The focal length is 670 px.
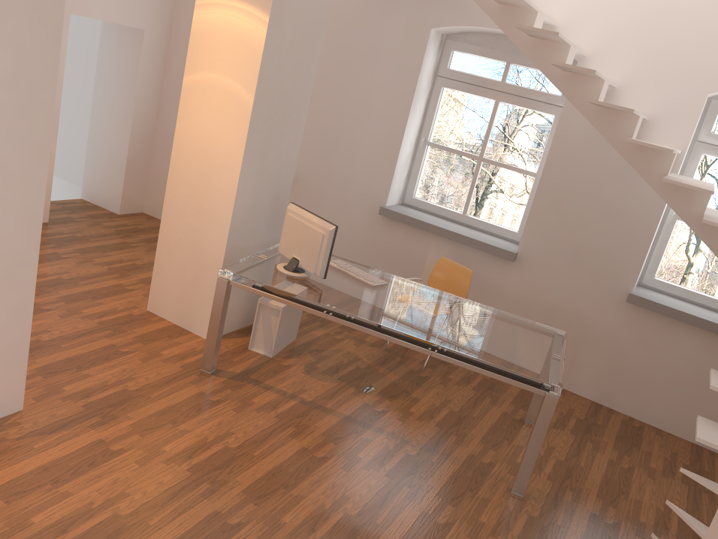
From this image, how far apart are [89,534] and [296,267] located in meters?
2.15

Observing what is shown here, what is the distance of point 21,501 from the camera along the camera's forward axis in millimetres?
3022

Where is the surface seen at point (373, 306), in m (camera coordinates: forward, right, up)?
(4.33, 0.10, -0.24)

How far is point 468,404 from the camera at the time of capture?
5021mm

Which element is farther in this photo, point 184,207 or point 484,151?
point 484,151

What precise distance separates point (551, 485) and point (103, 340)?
10.3 feet

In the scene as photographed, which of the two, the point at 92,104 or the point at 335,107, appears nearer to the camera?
the point at 335,107

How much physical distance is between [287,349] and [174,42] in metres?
3.89

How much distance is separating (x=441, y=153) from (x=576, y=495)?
16.0 ft

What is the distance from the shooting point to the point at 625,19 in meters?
5.08

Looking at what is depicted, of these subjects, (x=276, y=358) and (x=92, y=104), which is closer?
(x=276, y=358)

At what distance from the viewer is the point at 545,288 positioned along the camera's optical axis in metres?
5.68

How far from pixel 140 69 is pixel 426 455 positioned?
506 cm

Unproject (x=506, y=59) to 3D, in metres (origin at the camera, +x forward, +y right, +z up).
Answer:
(5.86, 1.30, 1.85)

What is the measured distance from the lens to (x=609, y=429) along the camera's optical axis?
518 centimetres

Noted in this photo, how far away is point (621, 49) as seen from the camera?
512 centimetres

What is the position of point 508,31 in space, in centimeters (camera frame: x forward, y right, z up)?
(485, 109, 173)

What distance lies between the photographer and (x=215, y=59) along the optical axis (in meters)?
4.57

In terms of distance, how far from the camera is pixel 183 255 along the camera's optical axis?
16.3 feet

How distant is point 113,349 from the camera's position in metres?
4.53

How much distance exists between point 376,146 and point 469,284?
1.66m

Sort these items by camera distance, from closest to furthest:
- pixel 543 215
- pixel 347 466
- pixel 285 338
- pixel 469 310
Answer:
pixel 347 466, pixel 469 310, pixel 285 338, pixel 543 215

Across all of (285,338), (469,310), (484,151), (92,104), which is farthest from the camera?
(92,104)
